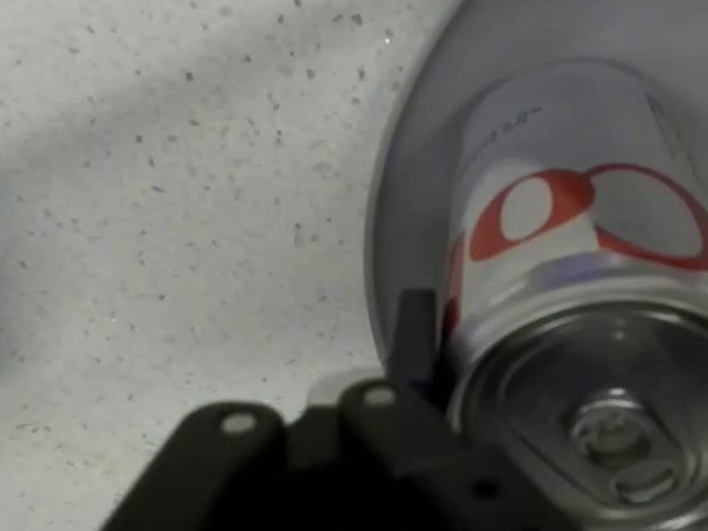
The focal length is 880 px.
Of the spot at (404, 353) and the spot at (352, 416), the lower depth value goes to the spot at (352, 416).
The straight-line distance between the spot at (623, 197) and the spot at (404, 353) is five centimetres.
From the viewpoint of this photo, the spot at (675, 26) is twenty centimetres away.
Comparing the spot at (623, 197) and the spot at (171, 377), the smaller distance from the camera belongs to the spot at (623, 197).
